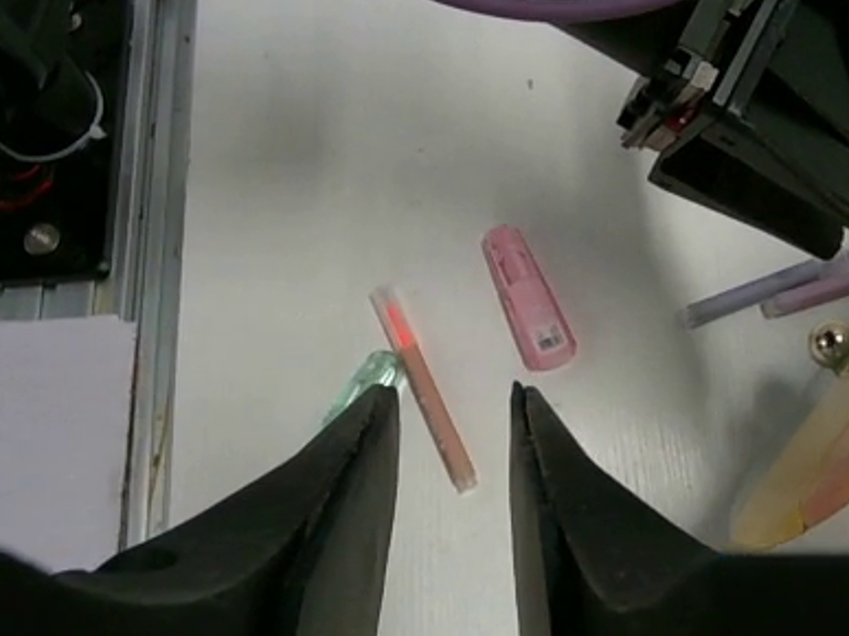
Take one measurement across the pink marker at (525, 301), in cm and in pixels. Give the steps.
True size ≈ 8.6 cm
Endpoints: (492, 231), (557, 368)
Size in the image = √((557 − 492)² + (368 − 231)²) = 152 px
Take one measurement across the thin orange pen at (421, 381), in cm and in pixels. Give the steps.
True size ≈ 12.0 cm
Endpoints: (379, 288), (469, 487)
Size in the image = √((469 − 379)² + (487 − 288)²) = 218 px
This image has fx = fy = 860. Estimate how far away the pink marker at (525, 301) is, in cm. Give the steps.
Distance = focal length × true size ÷ size in the image = 860 × 8.6 ÷ 152 = 48.7 cm
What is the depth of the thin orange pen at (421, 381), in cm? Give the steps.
Distance = focal length × true size ÷ size in the image = 860 × 12.0 ÷ 218 = 47.3 cm
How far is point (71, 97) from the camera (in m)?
0.471
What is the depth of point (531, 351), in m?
0.452
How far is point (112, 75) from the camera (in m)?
0.526
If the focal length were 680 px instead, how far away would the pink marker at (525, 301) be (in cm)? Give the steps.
Distance = focal length × true size ÷ size in the image = 680 × 8.6 ÷ 152 = 38.5 cm
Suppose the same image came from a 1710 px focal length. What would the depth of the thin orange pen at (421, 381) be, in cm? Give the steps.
Distance = focal length × true size ÷ size in the image = 1710 × 12.0 ÷ 218 = 94.1 cm
